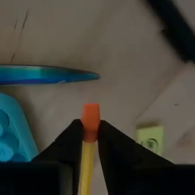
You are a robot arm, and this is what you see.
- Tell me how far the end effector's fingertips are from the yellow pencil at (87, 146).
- It measures 0.011 m.
